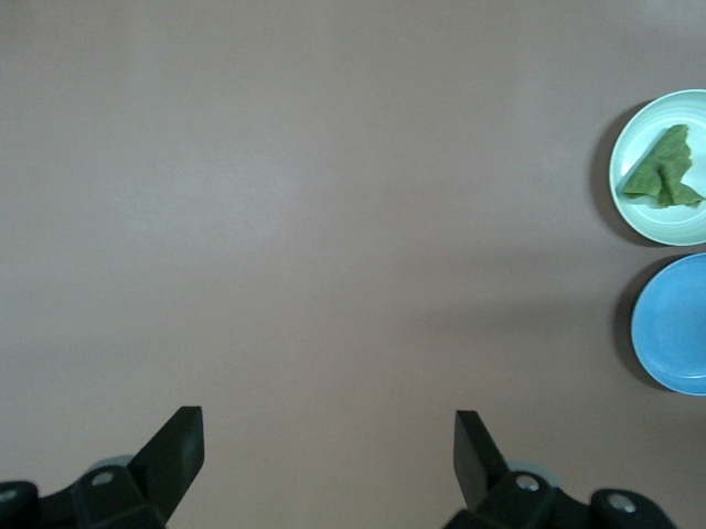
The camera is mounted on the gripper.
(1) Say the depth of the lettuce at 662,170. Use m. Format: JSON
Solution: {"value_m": 0.558}
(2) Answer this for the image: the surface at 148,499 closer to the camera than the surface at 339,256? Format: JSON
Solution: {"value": true}
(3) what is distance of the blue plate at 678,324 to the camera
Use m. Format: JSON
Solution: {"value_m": 0.587}
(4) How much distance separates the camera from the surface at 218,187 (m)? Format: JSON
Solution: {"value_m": 0.589}
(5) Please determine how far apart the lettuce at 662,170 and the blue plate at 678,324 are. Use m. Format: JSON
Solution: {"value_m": 0.214}
